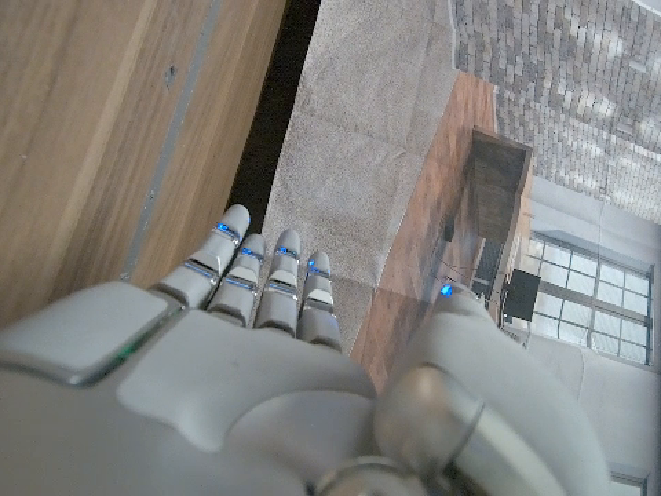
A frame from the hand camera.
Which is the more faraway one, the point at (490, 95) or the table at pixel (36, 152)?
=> point at (490, 95)
